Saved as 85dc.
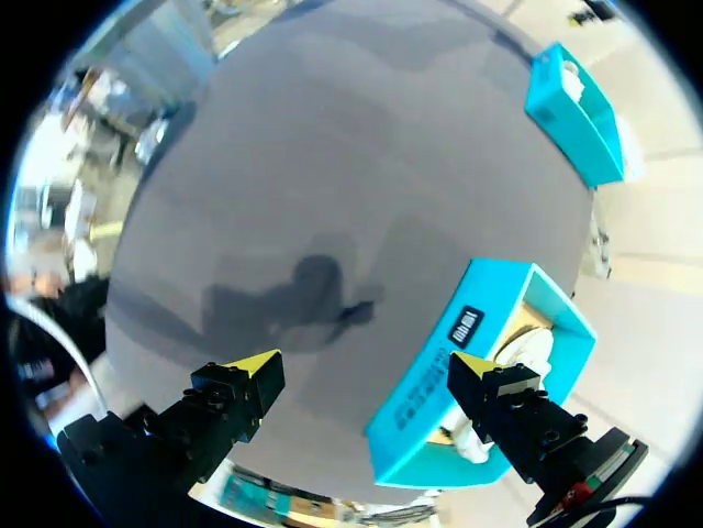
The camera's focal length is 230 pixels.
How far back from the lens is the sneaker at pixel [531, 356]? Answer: Roughly 32.1 cm.
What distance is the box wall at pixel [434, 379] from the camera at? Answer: Roughly 28.7 cm.
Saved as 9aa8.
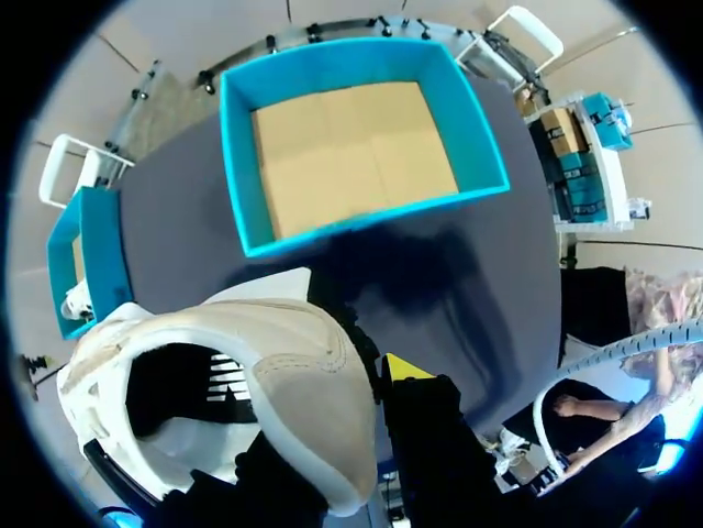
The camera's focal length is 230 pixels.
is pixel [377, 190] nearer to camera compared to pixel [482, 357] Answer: Yes.
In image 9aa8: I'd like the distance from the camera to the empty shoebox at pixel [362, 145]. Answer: Roughly 37.5 cm.
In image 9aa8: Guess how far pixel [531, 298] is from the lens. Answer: Roughly 47.3 cm.
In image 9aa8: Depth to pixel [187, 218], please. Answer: Roughly 34.2 cm.
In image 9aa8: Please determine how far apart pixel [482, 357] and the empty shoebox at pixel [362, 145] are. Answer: Roughly 51.8 cm.
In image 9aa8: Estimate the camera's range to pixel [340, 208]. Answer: Roughly 38.1 cm.
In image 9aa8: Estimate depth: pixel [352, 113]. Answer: Roughly 36.5 cm.
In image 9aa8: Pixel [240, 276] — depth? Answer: Roughly 37.2 cm.
